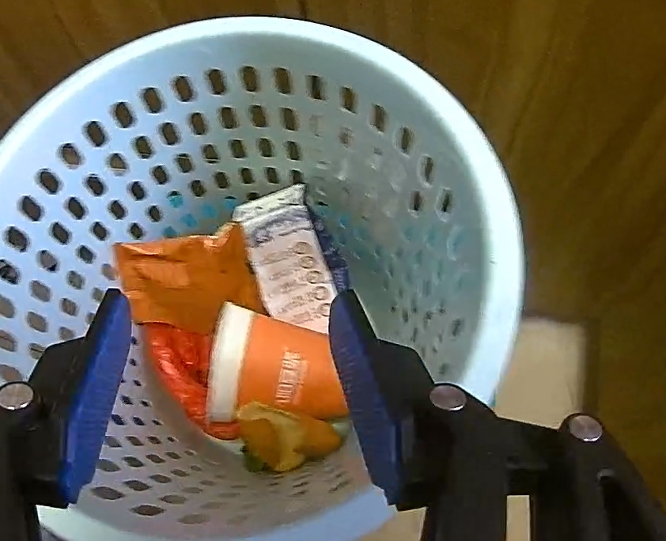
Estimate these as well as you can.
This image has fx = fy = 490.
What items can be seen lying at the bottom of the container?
a cup, a carton, an orange wrapper, a red crumpled item and a yellowish-orange scrap
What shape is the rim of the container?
round
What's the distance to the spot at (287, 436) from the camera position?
300 mm.
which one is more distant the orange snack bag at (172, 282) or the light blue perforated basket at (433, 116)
The orange snack bag.
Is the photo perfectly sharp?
No, it is somewhat soft and grainy, so the small printed text is hard to read.
